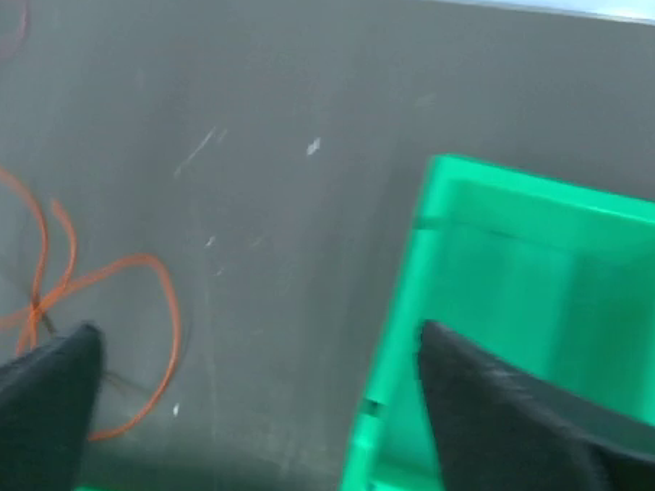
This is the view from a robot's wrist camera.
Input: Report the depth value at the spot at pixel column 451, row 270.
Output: 33.6 cm.
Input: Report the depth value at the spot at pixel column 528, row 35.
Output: 36.8 cm.
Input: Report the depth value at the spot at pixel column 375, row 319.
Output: 33.6 cm.
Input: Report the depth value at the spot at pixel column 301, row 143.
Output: 36.5 cm.
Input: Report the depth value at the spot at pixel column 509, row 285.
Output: 33.2 cm.
